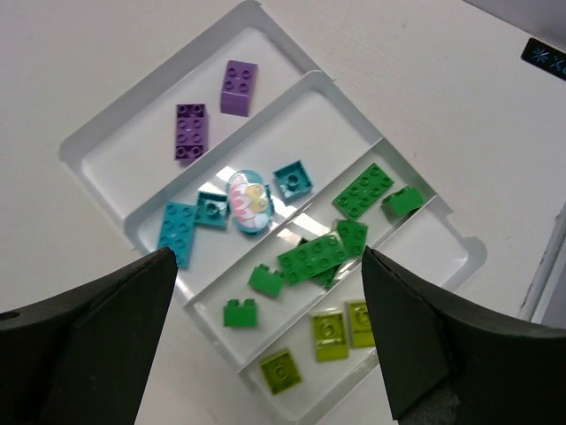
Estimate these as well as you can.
(1) L/R offset to the white tray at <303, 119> from the tips, in m? Tell me briefly.
Solution: About 0.028 m to the right.
(2) How far apart are the fingertips and the small green lego at <279, 369>, in m? Answer in a sentence.
Solution: It's 0.221 m.
(3) Going 0.1 m along the direction the fingers point: short of the white tray still?
Solution: Yep
